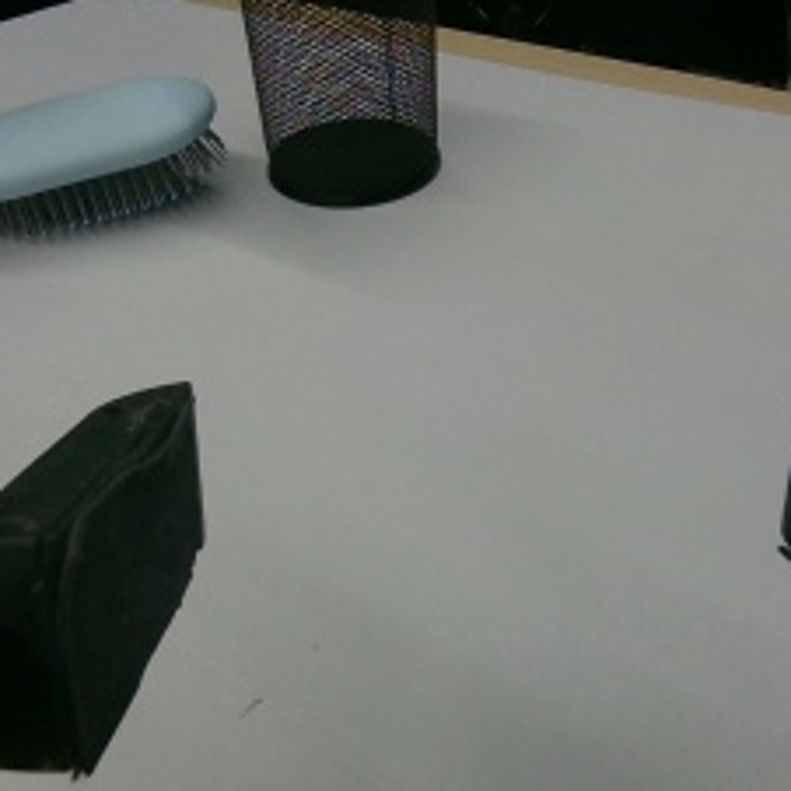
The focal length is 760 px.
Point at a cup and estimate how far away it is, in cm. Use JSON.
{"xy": [341, 15], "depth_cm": 28.7}
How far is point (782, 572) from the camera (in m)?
0.194
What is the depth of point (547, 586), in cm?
19.3
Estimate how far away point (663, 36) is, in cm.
168.3
